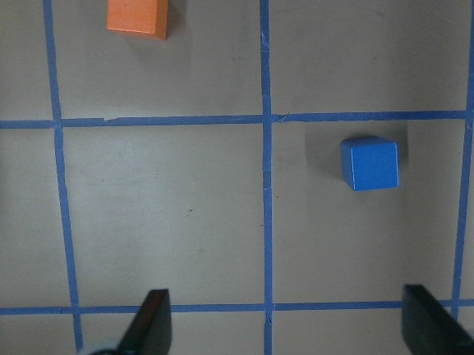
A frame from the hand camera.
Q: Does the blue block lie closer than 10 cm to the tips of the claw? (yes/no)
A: no
